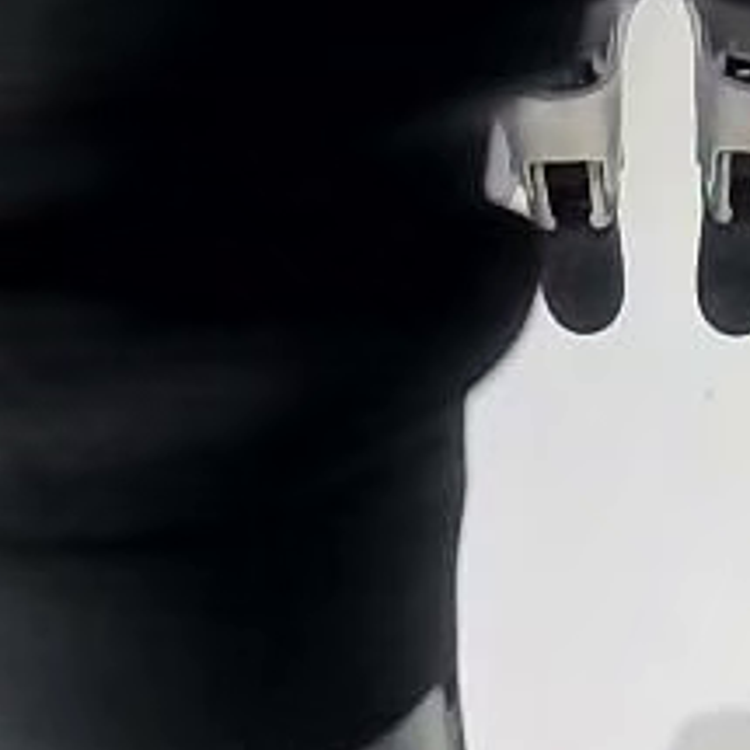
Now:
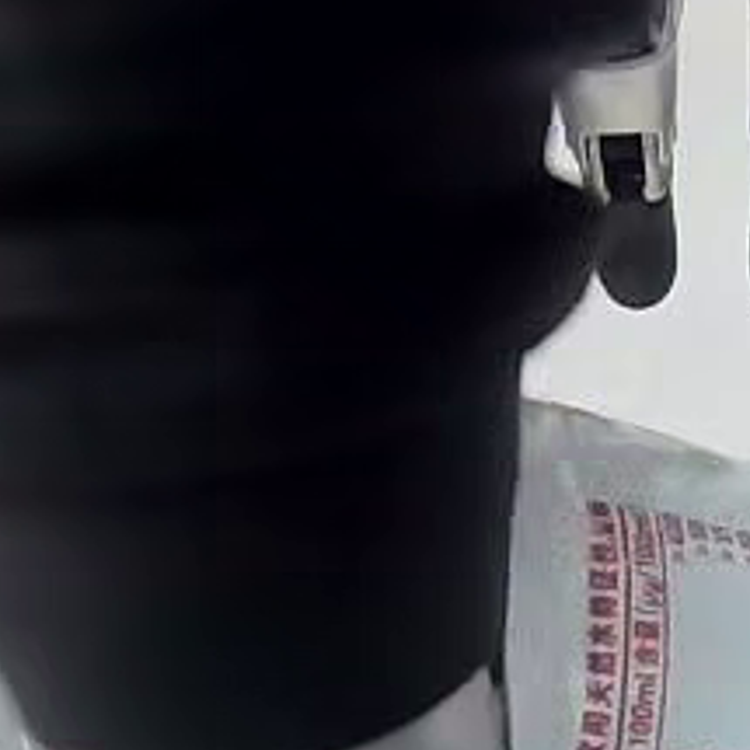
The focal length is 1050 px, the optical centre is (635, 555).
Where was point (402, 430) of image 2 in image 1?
on the gripper
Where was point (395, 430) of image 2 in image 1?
on the gripper
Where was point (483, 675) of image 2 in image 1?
on the gripper
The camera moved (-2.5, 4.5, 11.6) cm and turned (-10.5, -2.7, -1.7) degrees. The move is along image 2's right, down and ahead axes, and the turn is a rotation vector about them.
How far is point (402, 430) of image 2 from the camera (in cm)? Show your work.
Match in image 1: it moves with the camera, so can't triangulate
Depth by eye ≈ 5.5 cm
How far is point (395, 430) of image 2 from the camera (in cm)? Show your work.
Match in image 1: it moves with the camera, so can't triangulate
Depth by eye ≈ 5.4 cm
